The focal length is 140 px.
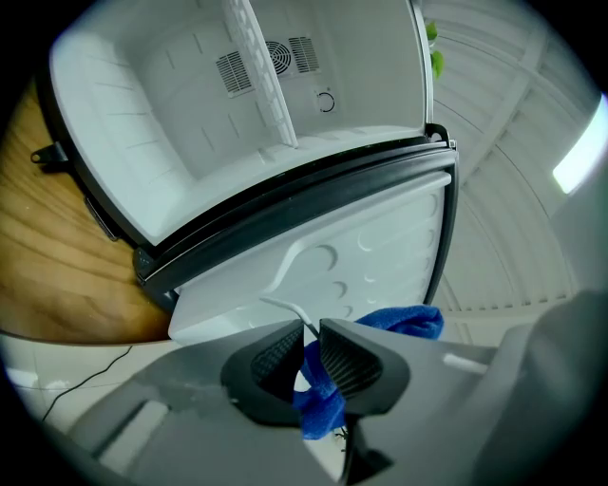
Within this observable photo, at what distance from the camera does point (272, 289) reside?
0.306 ft

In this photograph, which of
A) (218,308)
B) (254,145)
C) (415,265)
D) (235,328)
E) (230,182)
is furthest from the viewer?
(254,145)

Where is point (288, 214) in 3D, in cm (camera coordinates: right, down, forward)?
(-1.8, -2.7, 12.0)

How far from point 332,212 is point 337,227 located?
0.016 meters

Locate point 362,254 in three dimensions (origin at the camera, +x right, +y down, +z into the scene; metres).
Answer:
(0.066, 0.010, 0.173)

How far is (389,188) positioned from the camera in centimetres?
13.0

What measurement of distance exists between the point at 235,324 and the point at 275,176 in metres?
0.198

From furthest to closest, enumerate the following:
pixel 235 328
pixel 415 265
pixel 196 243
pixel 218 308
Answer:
pixel 415 265 → pixel 235 328 → pixel 196 243 → pixel 218 308

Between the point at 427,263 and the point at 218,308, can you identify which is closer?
the point at 218,308

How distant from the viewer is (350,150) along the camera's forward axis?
0.481 ft

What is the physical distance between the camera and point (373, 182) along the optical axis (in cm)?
12.2

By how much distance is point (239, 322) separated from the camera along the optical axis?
175 mm

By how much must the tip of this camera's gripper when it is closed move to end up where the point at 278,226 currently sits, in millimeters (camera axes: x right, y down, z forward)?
(-35, -71, 13)

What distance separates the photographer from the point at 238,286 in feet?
0.347

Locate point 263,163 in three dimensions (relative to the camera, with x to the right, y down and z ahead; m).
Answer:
(-0.054, -0.098, 0.150)

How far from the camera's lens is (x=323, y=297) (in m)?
0.190

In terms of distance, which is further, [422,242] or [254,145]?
[254,145]

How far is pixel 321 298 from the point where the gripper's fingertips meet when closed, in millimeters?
83

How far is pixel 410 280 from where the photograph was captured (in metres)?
0.232

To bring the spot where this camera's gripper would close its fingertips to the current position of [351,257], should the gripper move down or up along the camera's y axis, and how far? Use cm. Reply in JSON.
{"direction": "up", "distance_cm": 4.0}

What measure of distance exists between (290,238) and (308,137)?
6.96 inches

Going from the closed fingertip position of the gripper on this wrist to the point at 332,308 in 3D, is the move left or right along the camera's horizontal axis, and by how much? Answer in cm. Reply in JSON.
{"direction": "right", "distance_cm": 2.6}

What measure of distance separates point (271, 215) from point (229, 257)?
0.191ft

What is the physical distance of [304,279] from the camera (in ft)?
0.551

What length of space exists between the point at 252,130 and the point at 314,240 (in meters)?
0.297

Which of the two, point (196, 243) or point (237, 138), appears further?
point (237, 138)

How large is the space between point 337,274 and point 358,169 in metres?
0.122
